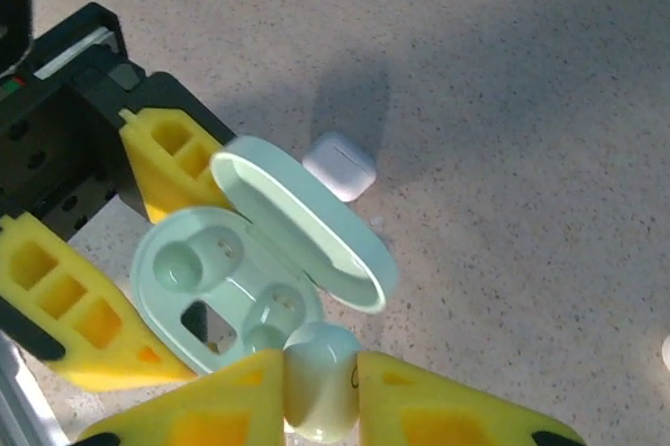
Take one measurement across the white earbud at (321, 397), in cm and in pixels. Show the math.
Real span: about 2.1 cm
Edge pixels: (321, 322), (321, 441)
Span in the image = 441 - 322 = 119 px
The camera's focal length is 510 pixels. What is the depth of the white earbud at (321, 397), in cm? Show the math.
Distance from the camera = focal length * real span / span in the image = 510 * 2.1 / 119 = 9.0 cm
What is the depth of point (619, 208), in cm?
40.9
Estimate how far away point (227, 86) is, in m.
0.481
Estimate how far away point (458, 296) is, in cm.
39.1
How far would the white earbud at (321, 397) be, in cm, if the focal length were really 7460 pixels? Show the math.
Distance from the camera = focal length * real span / span in the image = 7460 * 2.1 / 119 = 131.6 cm
